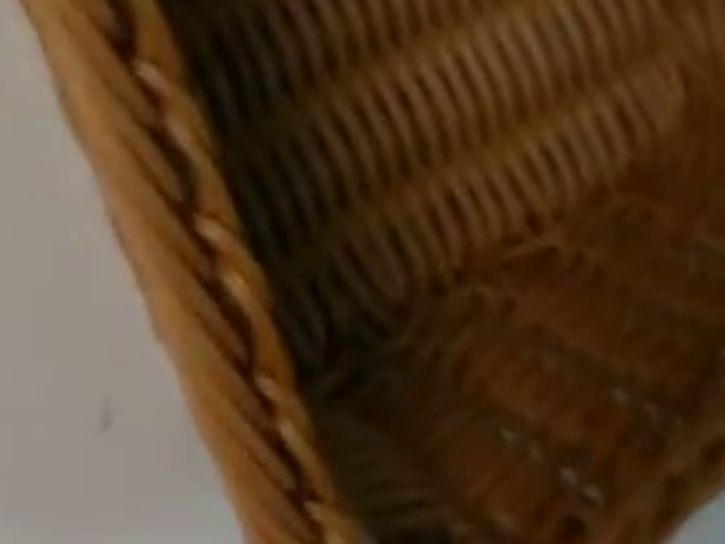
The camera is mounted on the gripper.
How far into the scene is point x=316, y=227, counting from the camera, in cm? Roughly 28.9 cm from the viewpoint.
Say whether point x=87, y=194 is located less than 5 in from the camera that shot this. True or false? false
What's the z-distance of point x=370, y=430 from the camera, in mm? It's 276 mm away.
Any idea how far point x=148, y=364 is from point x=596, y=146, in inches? Around 4.2 in.
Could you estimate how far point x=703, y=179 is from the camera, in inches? Somewhere near 12.8 in.
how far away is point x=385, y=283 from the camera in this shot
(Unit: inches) The depth is 11.7 in.
